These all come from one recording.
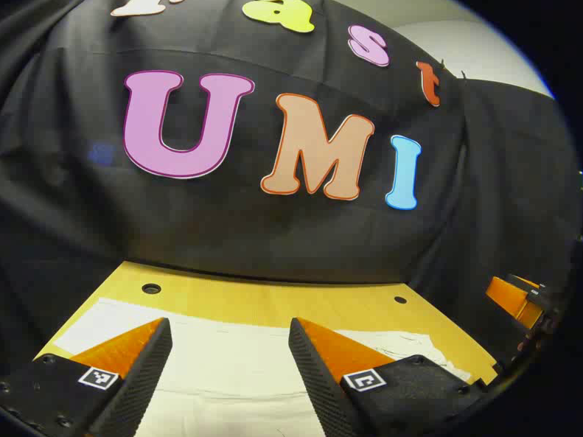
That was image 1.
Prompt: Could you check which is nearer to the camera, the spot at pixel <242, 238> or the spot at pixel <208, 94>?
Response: the spot at pixel <208, 94>

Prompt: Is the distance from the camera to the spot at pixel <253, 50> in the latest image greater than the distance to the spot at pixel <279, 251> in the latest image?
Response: no

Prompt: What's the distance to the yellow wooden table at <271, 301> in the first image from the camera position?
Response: roughly 58.1 cm

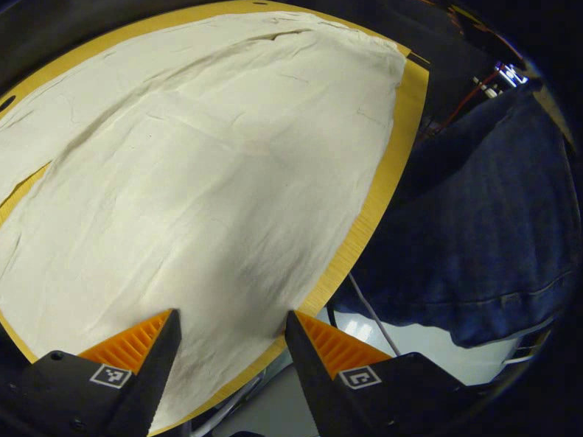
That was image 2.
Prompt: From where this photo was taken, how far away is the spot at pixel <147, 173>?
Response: roughly 13.3 cm

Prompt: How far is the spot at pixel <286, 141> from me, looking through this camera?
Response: roughly 16.7 cm

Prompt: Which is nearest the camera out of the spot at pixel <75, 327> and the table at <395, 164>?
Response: the spot at pixel <75, 327>

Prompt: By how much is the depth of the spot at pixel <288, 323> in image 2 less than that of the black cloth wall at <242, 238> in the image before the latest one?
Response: 46.6 cm

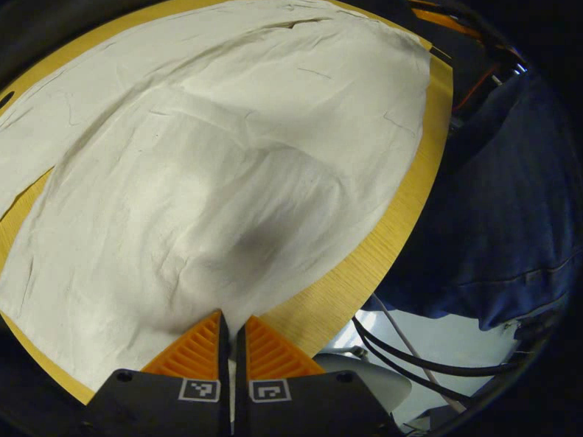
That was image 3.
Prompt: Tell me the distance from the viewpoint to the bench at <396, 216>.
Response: roughly 15.4 cm

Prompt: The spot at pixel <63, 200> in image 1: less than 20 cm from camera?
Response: no

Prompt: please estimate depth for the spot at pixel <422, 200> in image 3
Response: roughly 16.2 cm

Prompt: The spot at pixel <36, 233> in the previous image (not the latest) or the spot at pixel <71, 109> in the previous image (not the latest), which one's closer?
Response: the spot at pixel <36, 233> in the previous image (not the latest)

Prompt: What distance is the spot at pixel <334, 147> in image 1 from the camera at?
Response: roughly 56.2 cm

